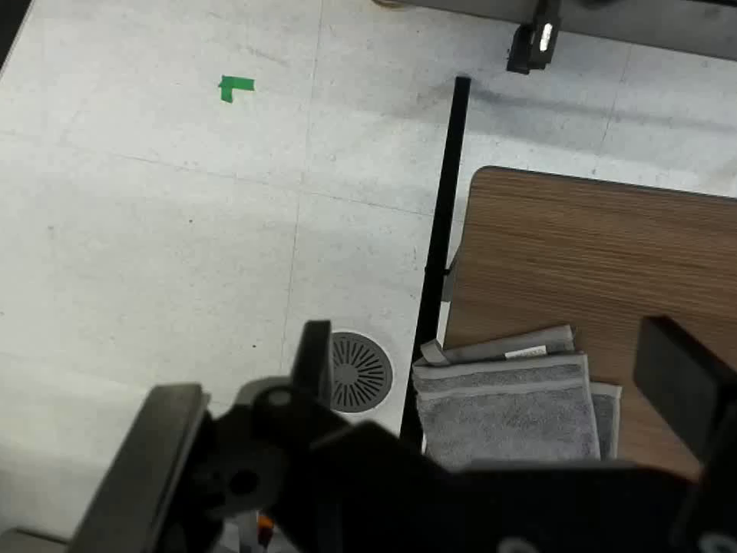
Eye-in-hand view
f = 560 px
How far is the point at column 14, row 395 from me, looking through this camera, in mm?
1641mm

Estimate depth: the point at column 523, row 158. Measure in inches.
47.6in

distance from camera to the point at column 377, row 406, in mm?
1495mm

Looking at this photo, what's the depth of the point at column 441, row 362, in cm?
58.6cm

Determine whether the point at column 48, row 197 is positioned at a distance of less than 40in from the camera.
no

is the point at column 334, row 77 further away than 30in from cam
yes

